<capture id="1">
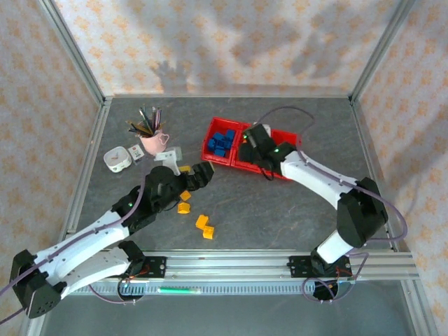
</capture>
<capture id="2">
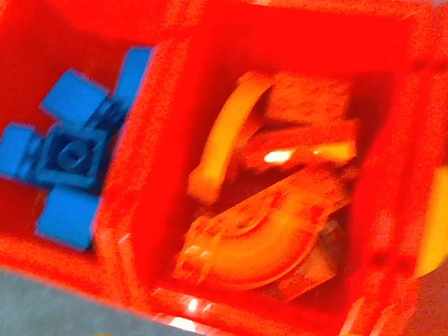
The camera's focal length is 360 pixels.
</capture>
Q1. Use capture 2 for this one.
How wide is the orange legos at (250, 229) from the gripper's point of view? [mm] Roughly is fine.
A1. about 50 millimetres

